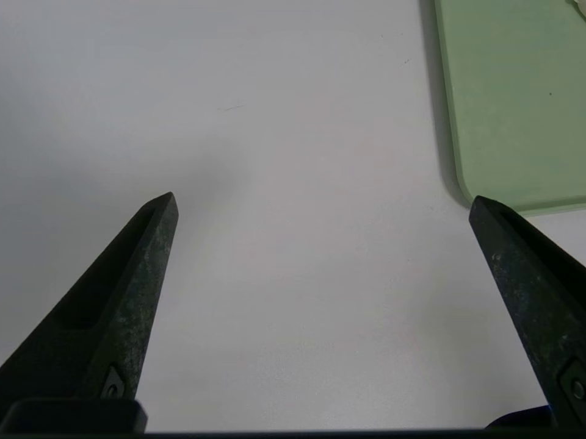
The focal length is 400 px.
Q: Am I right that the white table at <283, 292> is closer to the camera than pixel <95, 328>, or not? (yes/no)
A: No
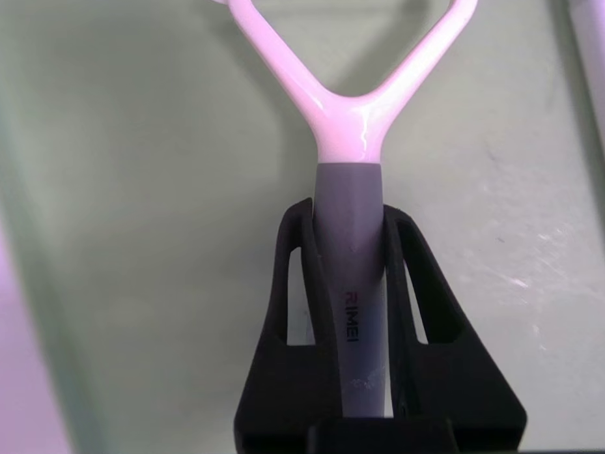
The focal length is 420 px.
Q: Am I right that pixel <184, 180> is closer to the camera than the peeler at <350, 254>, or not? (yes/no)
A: No
